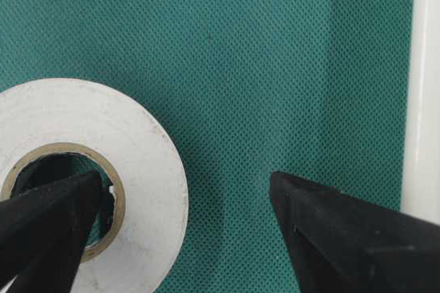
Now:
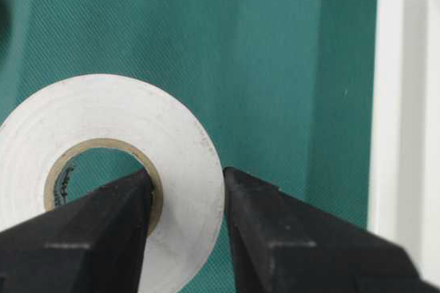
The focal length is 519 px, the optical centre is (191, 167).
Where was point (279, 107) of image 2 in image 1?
[285, 10]
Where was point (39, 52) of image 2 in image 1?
out of view
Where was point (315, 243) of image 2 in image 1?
on the gripper
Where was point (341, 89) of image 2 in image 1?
out of view
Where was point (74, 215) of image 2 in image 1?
on the gripper
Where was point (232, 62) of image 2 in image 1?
out of view
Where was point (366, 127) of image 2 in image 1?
[397, 35]
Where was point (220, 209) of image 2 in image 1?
moved
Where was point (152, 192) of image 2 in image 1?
moved
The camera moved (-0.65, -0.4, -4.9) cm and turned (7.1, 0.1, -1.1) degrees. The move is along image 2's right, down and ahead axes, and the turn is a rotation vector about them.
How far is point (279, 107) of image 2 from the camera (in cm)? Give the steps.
Match in image 1: (285, 10)
Lens distortion: small
Corrected for the turn = (285, 10) rotated by (-7.1, -0.1, 1.1) degrees = (284, 80)
Disparity in y = 80 − 107 = -27 px
Pixels from centre = 80 − 167 = -87 px
Depth = (focal length × move down − pixels from centre × move ahead) ÷ disparity = (519 × (-0.4) − (-87) × (-4.9)) ÷ (-27) = (-207.6 − 426.3) ÷ (-27) = -633.9 ÷ (-27) = 23.5 cm
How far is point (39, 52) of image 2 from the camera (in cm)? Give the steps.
Match in image 1: out of view, so can't triangulate
Estimated depth ≈ 23.0 cm
